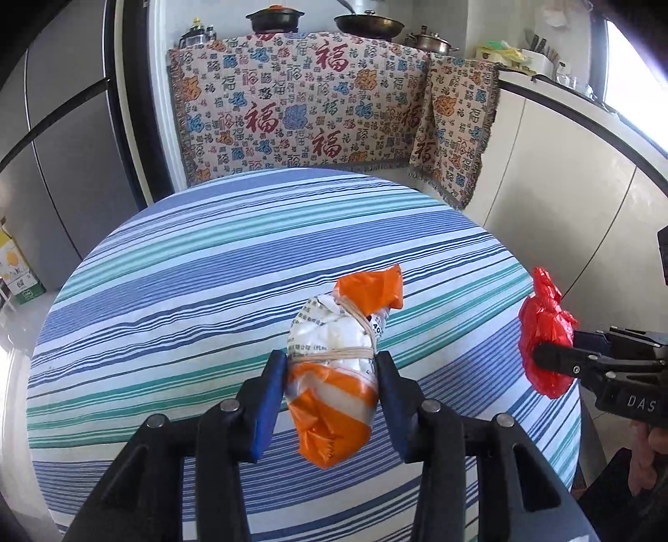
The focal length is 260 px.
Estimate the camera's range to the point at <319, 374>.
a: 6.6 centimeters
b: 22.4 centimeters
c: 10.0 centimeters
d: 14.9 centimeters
c
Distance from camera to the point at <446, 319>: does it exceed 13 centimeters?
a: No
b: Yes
b
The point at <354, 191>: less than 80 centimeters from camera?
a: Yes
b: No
a
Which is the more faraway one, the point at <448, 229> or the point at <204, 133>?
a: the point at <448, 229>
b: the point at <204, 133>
b
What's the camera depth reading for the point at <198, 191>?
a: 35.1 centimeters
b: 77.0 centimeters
a
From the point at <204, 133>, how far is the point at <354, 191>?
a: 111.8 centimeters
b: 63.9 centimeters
b
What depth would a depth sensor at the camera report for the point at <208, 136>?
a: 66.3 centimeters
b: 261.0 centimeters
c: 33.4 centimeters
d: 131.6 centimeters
a
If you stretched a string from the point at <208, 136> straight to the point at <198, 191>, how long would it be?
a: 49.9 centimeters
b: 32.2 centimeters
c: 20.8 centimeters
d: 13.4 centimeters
a
